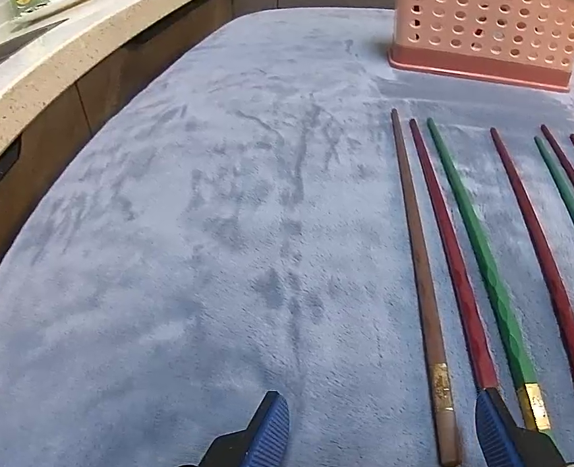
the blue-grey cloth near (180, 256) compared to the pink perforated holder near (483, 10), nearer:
the blue-grey cloth
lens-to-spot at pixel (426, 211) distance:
205 mm
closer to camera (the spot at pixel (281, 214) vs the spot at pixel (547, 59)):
the spot at pixel (281, 214)
